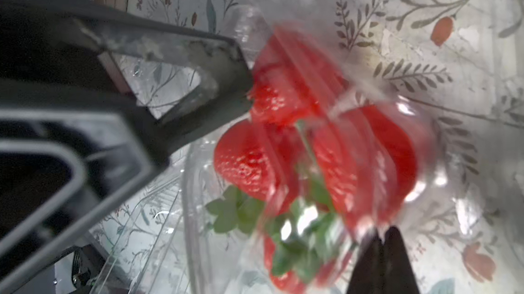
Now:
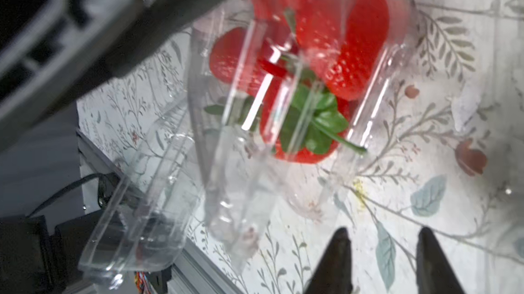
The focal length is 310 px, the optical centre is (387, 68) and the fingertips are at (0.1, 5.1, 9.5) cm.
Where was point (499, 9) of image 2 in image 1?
[500, 115]
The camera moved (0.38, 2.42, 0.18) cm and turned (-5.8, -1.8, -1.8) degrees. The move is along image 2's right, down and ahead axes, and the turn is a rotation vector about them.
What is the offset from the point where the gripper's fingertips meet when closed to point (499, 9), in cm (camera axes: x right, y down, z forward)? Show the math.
Same point in image 1: (500, 115)
Lens distortion: small, but non-square pixels can throw off triangulation
Depth: about 10.4 cm
Right of the camera = (x - centre x) * depth / focal length = (499 - 387) * 10.4 / 310 = 3.8 cm
Down from the camera = (y - centre y) * depth / focal length = (9 - 68) * 10.4 / 310 = -2.0 cm
From the fingertips = (right, down, depth) - fingertips = (3.8, -2.0, 10.4) - (0.1, 5.1, 9.5) = (3.7, -7.1, 0.9) cm
Between the fingers? no
